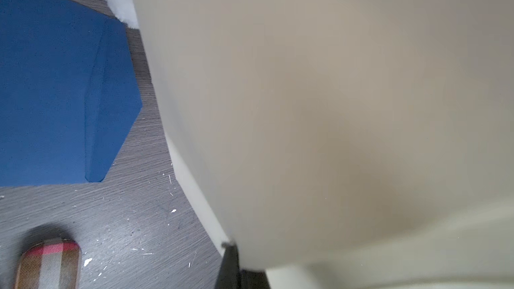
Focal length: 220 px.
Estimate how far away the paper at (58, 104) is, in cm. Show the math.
True span ≈ 21.9 cm
Opposite edges: (46, 184), (75, 2)
Apparent span = sqrt((75 - 46)^2 + (184 - 2)^2) = 184 px
Distance from the camera = focal length * true span / apparent span = 220 * 21.9 / 184 = 26.2 cm
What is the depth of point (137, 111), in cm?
35.3
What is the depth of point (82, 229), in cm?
30.8
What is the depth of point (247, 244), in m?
0.092
